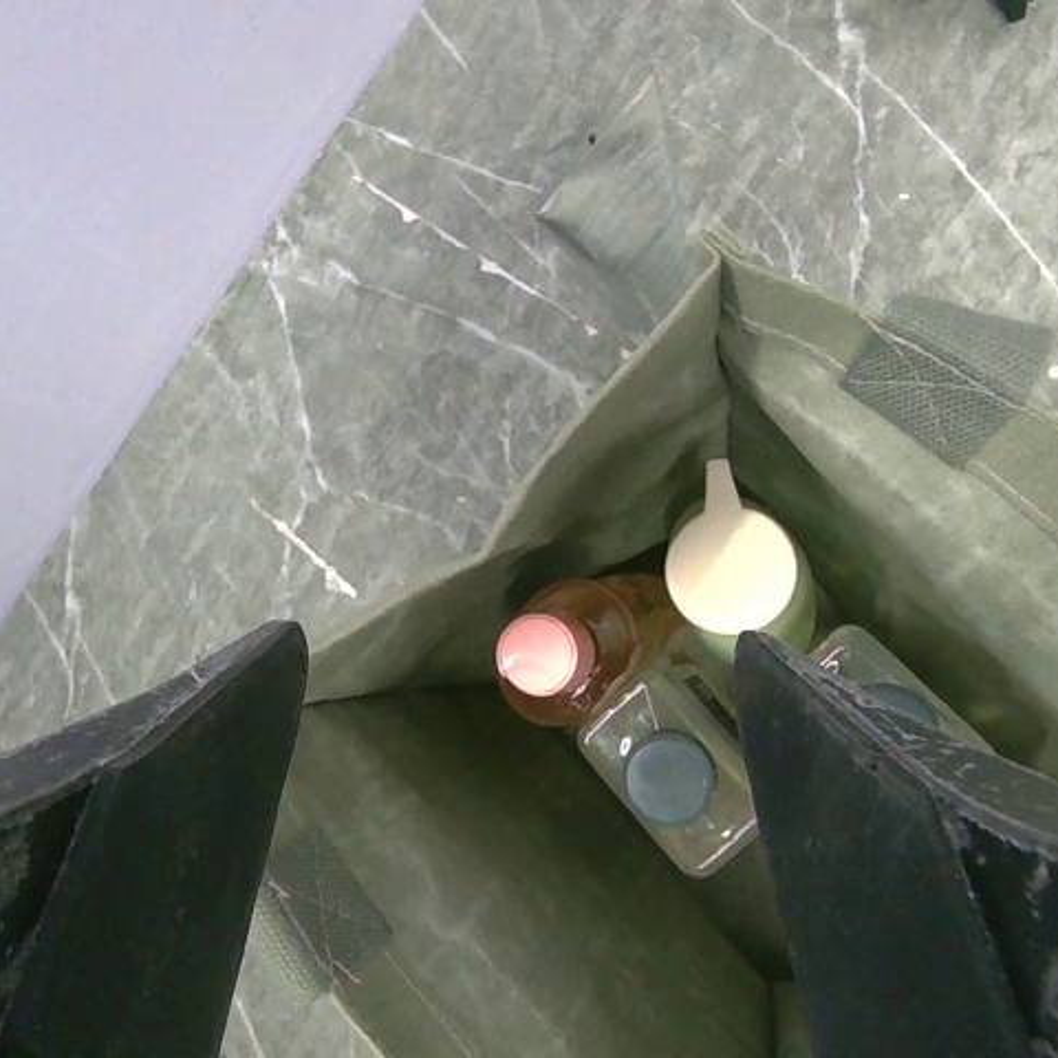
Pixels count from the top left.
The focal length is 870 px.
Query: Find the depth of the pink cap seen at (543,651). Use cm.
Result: Looks like 31.3 cm.
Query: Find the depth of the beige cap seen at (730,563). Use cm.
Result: Looks like 31.8 cm.
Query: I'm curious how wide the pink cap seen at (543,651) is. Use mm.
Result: Roughly 36 mm.
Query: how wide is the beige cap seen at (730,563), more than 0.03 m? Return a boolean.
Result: True
